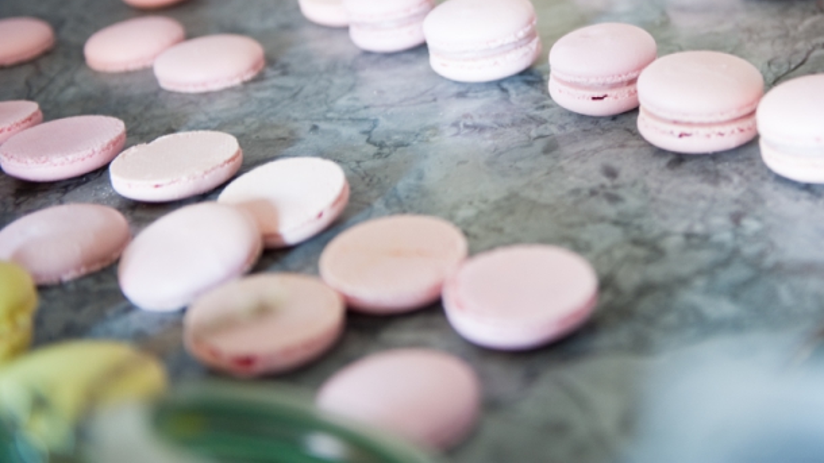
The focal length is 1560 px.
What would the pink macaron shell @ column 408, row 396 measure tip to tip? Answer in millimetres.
44
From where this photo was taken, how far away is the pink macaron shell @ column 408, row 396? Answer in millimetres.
423
